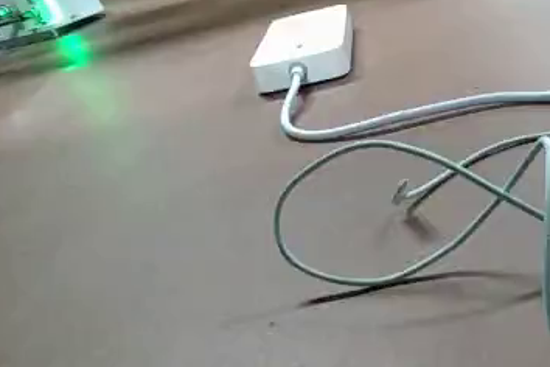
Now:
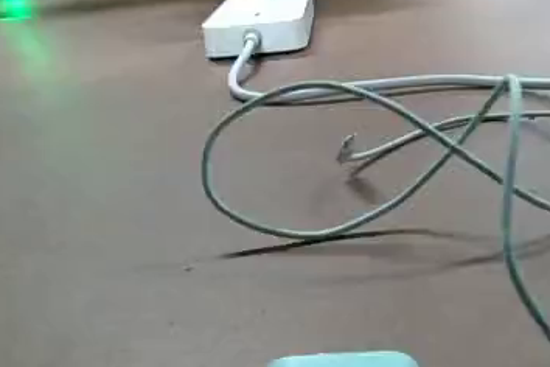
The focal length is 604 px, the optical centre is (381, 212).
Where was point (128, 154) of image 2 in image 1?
[201, 206]
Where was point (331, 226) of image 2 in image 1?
[395, 271]
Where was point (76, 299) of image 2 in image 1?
[180, 359]
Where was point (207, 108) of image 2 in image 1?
[264, 147]
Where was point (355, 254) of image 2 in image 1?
[419, 296]
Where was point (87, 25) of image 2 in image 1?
[142, 65]
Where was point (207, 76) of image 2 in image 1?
[260, 110]
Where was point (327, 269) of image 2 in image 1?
[395, 314]
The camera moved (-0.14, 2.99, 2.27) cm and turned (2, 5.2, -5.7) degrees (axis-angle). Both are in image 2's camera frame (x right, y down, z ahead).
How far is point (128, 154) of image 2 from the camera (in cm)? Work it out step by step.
In image 1: (201, 206)
Lens distortion: small
With the camera's turn undone = (201, 206) rotated by (-2, -5.2, 5.7) degrees = (140, 206)
Disparity in y = 206 - 154 = 52 px
Pixels from centre = 206 - 212 = -6 px
Depth = (focal length * move down - pixels from centre * move ahead) / disparity = (604 * 2.99 - (-6) * 2.27) / 52 = (1805.96 - (-13.62)) / 52 = 1819.58 / 52 = 35.0 cm
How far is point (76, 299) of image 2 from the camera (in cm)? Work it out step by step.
In image 1: (180, 359)
Lens distortion: small
With the camera's turn undone = (180, 359) rotated by (-2, -5.2, 5.7) degrees = (99, 363)
Disparity in y = 363 - 299 = 64 px
Pixels from centre = 363 - 212 = 151 px
Depth = (focal length * move down - pixels from centre * move ahead) / disparity = (604 * 2.99 - 151 * 2.27) / 64 = (1805.96 - 342.77) / 64 = 1463.19 / 64 = 22.9 cm
